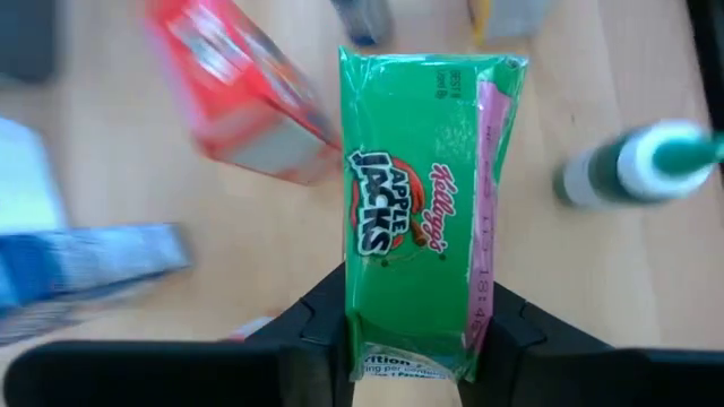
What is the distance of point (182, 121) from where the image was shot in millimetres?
295

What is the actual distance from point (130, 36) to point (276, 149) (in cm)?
23.2

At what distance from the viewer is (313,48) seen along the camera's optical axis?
0.903 ft

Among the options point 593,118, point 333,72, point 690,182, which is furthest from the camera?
point 333,72

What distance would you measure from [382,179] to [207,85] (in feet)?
0.363

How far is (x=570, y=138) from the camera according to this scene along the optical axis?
0.239 metres

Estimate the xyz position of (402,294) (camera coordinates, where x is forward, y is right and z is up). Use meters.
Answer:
(0.071, 0.007, -0.017)

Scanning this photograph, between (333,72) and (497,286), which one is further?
(333,72)

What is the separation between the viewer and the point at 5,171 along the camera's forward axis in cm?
28.0

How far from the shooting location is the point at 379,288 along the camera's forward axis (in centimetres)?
7.2

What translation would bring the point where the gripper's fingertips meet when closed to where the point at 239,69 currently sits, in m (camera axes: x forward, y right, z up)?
(0.038, -0.061, 0.075)

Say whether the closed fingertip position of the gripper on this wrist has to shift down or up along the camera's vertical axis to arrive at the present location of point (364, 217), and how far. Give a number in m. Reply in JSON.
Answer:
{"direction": "up", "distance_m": 0.017}

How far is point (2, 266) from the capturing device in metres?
0.169

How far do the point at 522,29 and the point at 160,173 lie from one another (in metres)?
0.288

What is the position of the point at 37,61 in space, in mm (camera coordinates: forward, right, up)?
(303, -274, 122)

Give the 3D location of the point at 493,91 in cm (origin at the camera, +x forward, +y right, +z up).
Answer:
(7.5, 2.6, 2.4)

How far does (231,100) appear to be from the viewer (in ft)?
0.480

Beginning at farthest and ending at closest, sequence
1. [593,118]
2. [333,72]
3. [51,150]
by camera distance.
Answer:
[51,150] → [333,72] → [593,118]

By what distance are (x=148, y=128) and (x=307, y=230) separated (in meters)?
0.162

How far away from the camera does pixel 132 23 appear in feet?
1.010

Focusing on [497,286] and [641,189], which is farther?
[641,189]

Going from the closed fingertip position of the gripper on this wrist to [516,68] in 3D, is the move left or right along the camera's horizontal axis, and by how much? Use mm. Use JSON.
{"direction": "right", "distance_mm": 22}

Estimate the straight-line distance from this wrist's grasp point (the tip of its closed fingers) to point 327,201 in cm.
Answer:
16.5

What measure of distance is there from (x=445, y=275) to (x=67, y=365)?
57 mm

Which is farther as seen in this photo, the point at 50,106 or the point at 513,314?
the point at 50,106

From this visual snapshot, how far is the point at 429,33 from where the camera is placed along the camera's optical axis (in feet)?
0.849

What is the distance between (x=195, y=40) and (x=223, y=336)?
8.57 inches
